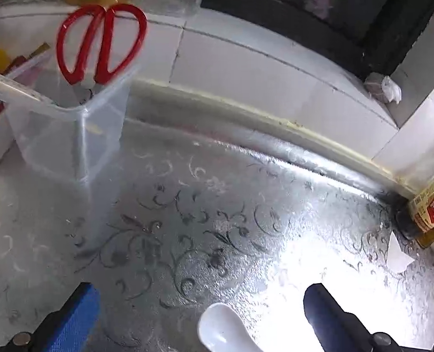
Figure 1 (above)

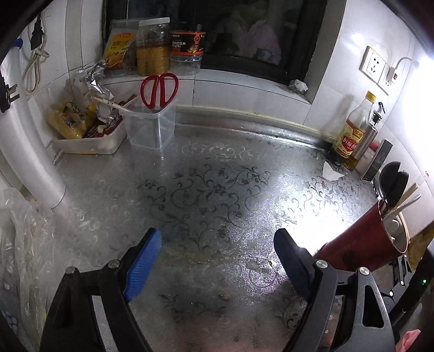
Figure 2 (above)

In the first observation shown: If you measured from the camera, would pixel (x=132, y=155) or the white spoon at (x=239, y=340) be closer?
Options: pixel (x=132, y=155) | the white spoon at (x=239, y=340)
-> the white spoon at (x=239, y=340)
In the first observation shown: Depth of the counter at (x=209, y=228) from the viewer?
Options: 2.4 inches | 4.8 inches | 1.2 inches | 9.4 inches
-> 9.4 inches
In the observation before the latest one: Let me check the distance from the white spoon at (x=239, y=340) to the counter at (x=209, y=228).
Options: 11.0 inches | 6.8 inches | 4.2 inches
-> 4.2 inches
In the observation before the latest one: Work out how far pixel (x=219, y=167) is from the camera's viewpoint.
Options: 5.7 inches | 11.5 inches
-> 11.5 inches
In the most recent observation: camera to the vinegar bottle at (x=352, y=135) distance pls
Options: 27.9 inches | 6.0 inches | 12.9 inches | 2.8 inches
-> 12.9 inches
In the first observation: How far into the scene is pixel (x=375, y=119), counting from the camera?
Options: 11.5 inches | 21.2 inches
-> 11.5 inches
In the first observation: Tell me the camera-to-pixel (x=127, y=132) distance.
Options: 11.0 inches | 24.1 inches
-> 11.0 inches
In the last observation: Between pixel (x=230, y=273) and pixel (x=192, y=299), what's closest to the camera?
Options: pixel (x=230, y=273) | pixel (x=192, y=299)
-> pixel (x=192, y=299)
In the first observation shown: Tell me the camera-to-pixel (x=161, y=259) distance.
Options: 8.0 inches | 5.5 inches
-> 8.0 inches
